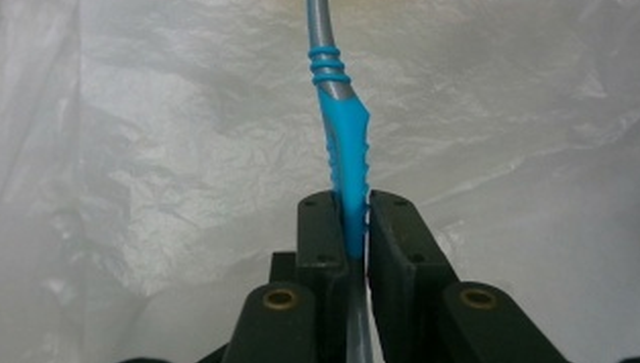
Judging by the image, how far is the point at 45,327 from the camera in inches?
6.69

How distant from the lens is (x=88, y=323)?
171 mm

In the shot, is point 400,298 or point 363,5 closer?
point 400,298

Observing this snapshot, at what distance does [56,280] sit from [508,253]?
0.612 feet

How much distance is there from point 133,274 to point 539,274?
6.52 inches

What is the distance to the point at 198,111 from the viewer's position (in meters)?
0.211

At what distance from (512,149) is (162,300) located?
0.543 ft

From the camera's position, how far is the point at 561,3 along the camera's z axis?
239mm

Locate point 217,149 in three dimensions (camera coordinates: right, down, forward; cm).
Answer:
(-4.7, -1.4, 20.2)

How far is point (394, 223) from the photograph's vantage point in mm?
90

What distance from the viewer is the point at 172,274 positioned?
179 mm

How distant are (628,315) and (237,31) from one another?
217mm

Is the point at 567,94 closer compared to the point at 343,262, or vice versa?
the point at 343,262

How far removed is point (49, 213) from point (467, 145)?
0.188m

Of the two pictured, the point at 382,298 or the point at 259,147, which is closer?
the point at 382,298

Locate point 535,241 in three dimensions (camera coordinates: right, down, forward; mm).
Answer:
(90, 25, 185)

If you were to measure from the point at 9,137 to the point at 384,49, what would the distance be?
0.185 m

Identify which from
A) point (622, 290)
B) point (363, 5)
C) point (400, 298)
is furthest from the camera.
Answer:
point (363, 5)

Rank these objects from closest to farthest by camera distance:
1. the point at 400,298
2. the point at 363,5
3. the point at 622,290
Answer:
the point at 400,298, the point at 622,290, the point at 363,5

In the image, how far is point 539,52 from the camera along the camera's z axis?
0.226 m

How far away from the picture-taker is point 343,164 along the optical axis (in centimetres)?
9.1

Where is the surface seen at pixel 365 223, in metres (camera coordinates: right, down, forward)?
(0.010, 0.009, 0.098)

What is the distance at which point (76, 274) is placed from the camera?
17.9cm
